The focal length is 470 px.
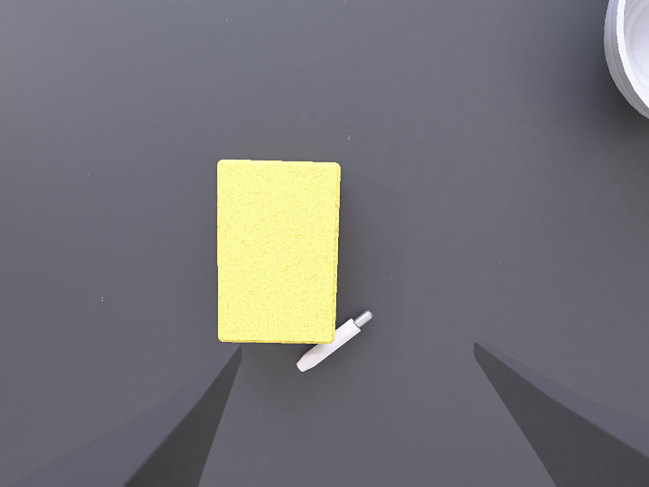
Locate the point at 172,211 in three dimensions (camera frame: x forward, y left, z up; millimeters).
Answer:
(260, 84, 18)

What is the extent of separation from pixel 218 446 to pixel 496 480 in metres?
0.171

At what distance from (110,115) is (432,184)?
0.180m

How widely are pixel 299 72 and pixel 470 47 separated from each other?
93 millimetres

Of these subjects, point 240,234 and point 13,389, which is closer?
point 240,234

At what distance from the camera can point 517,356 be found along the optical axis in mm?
277

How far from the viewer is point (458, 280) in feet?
0.885

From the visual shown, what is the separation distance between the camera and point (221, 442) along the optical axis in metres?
0.280

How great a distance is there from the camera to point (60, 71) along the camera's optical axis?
0.816 feet

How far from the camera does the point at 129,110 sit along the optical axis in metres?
0.252

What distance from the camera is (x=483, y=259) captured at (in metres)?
0.269

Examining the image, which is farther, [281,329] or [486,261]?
[486,261]

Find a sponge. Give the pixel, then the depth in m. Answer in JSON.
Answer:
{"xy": [278, 251], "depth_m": 0.232}

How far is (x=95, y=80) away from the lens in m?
0.250

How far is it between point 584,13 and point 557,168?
8.3 centimetres

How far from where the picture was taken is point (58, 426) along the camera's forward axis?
0.276 meters

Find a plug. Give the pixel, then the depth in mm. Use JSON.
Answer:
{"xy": [341, 338], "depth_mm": 264}

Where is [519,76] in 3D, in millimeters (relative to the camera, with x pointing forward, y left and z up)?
(255, -106, 91)
